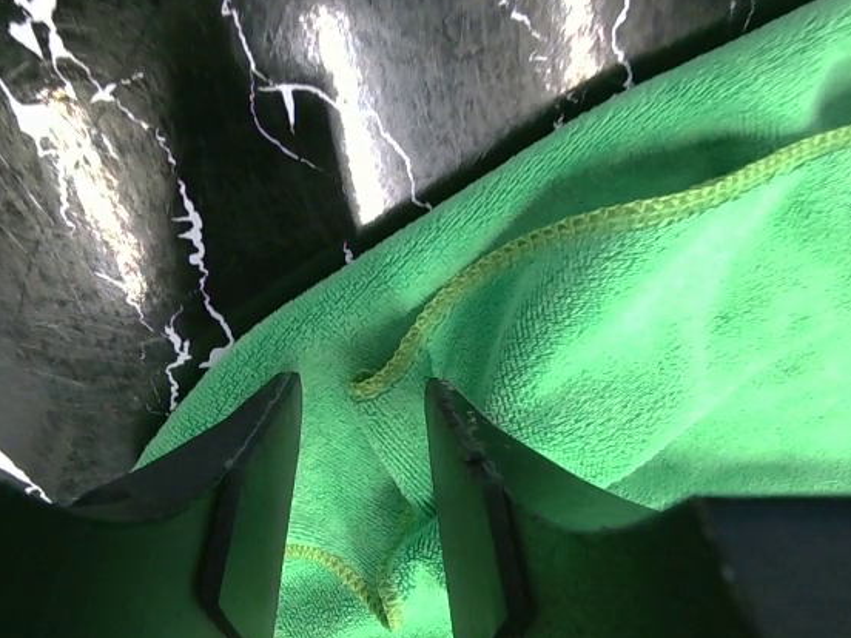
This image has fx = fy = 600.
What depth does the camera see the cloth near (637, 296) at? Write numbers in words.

Fourteen centimetres

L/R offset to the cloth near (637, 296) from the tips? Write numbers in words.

Six centimetres to the right

